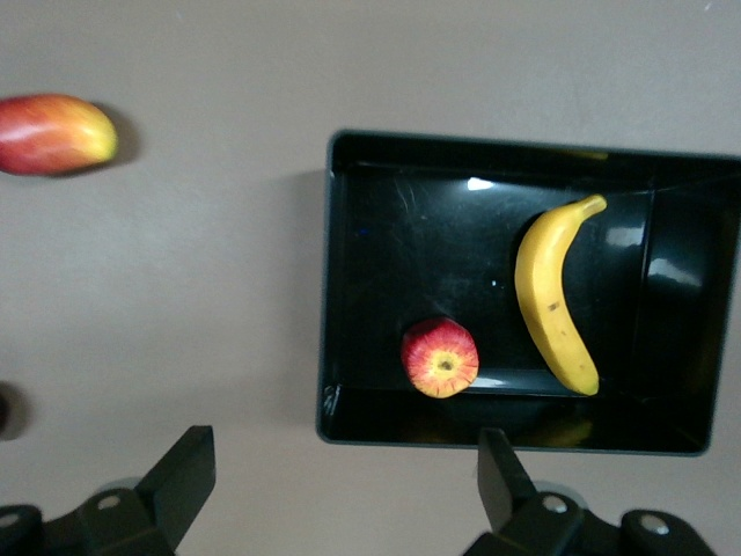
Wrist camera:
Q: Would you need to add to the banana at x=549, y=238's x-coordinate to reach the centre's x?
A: no
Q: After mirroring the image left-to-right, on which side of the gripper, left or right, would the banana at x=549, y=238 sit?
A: left
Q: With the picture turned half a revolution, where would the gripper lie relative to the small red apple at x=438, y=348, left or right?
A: right
